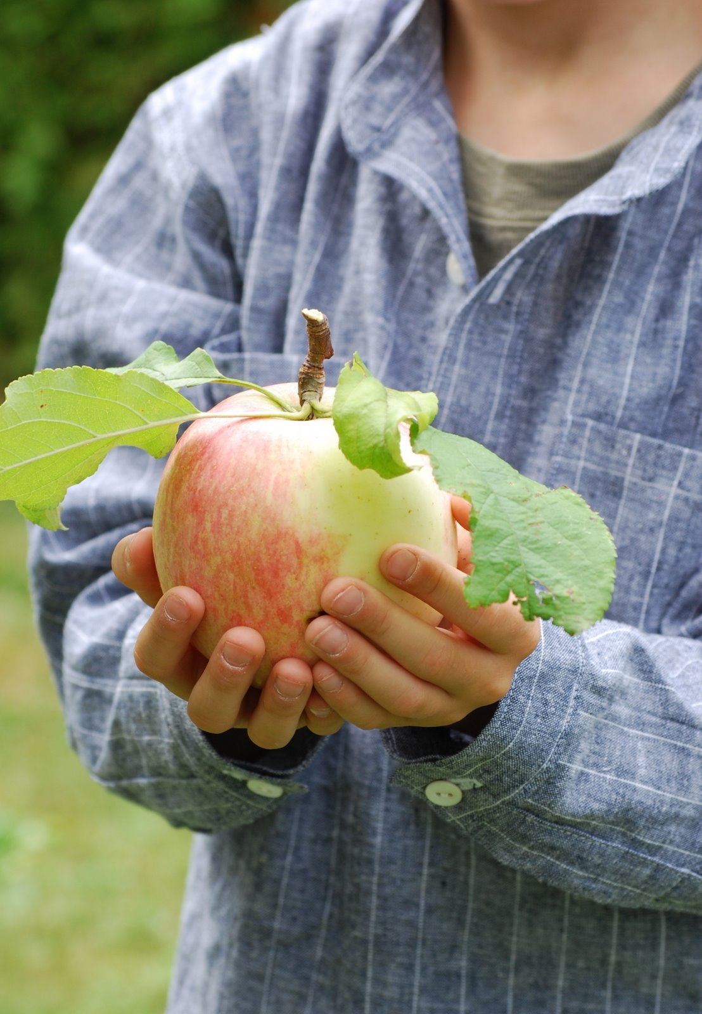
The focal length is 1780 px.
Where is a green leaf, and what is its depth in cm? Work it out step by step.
Position in the image: (526, 537)
Endpoints: (426, 431), (600, 618)
Span in the image = sqrt((600 - 426)^2 + (618 - 431)^2) = 255 px
True span ≈ 7.7 cm
Depth = focal length * true span / span in the image = 1780 * 7.7 / 255 = 53.7 cm
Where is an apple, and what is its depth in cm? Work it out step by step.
Position in the image: (284, 520)
Endpoints: (153, 520), (455, 526)
Span in the image = sqrt((455 - 153)^2 + (526 - 520)^2) = 302 px
True span ≈ 9.6 cm
Depth = focal length * true span / span in the image = 1780 * 9.6 / 302 = 56.6 cm
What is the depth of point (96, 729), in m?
0.73
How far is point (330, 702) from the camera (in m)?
0.58
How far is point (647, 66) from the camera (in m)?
0.71
